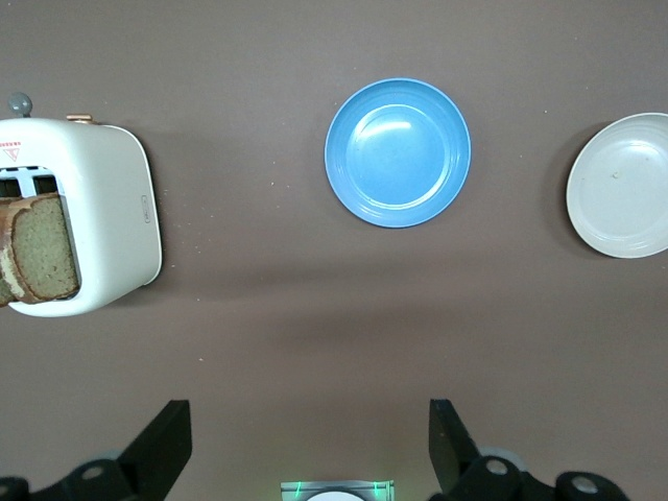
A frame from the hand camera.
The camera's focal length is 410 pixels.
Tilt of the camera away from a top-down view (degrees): 12
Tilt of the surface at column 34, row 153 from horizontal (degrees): 5
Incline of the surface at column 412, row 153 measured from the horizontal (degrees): 1
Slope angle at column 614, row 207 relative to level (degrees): 1
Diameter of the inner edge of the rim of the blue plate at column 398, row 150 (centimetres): 18
